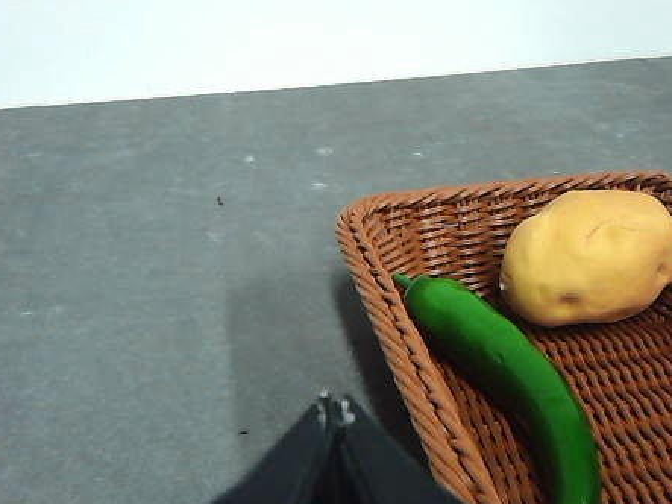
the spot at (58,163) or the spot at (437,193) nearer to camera The closer one is the spot at (437,193).
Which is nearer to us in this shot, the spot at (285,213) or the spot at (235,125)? The nearer one is the spot at (285,213).
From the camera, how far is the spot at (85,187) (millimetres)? The depth is 534 mm.
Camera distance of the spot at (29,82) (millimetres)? Roughly 702 mm.
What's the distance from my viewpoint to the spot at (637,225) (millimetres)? Its depth is about 315 mm.
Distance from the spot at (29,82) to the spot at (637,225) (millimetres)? About 610 mm, straight-line.
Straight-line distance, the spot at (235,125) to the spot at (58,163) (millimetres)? Somewhere around 164 mm.
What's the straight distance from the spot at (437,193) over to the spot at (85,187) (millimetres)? Just about 299 mm.
